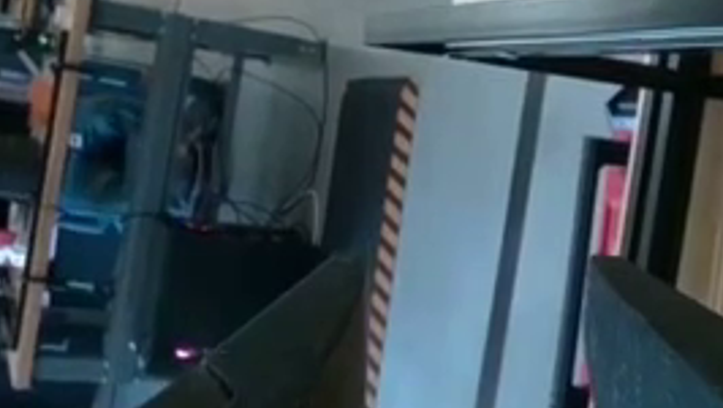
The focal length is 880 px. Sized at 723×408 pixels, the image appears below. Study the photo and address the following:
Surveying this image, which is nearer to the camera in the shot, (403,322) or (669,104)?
(669,104)

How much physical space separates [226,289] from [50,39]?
1.023 meters

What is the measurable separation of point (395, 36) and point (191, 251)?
273.7 centimetres

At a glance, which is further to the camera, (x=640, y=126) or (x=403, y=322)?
(x=403, y=322)

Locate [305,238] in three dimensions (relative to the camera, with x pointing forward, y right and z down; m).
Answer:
(3.148, -0.193, 0.115)

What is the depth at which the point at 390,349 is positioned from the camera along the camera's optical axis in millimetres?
2533

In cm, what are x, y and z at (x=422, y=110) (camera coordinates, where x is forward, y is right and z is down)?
(250.9, 17.7, -27.1)

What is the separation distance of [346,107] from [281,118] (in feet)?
1.444

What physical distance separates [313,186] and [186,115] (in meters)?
0.566

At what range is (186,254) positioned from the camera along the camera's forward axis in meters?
2.959

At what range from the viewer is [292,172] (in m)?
3.297

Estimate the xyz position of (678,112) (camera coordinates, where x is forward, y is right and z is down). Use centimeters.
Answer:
(40.2, 14.8, -4.3)

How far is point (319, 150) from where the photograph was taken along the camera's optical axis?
3181mm

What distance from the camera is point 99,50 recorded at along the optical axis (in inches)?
127.08

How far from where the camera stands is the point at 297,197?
127.57 inches

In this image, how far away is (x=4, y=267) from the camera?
3054 mm

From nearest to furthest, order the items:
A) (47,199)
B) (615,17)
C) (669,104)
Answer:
(615,17) < (669,104) < (47,199)

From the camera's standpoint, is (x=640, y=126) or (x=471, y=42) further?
(x=640, y=126)

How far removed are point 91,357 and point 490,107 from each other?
1.738 meters

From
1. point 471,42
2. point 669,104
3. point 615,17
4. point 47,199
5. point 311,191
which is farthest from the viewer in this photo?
point 311,191

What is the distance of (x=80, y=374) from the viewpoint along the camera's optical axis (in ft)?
10.171

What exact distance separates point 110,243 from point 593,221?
2.313m

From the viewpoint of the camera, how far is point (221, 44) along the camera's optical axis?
10.276 feet
